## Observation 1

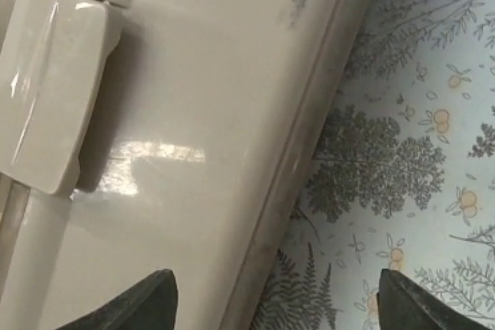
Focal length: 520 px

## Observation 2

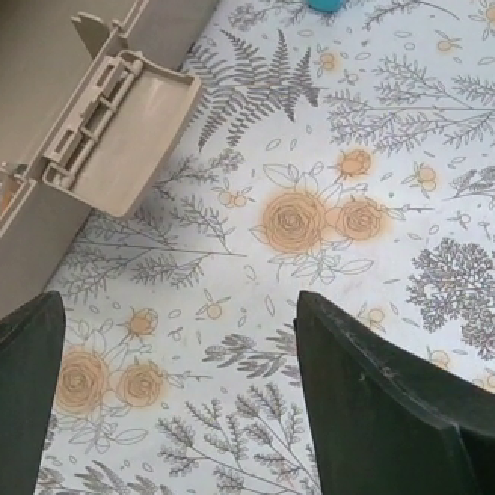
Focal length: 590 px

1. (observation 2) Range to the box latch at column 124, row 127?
Roughly 321 millimetres.
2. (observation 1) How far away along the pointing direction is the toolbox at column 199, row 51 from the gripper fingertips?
Looks like 120 millimetres.
